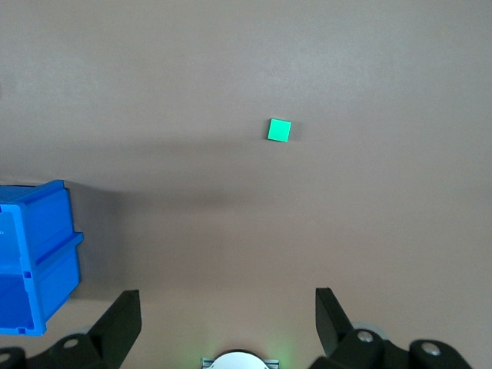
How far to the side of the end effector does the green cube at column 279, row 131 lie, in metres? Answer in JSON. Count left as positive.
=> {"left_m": -0.070}
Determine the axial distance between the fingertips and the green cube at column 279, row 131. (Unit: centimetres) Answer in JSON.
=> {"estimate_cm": 37.6}
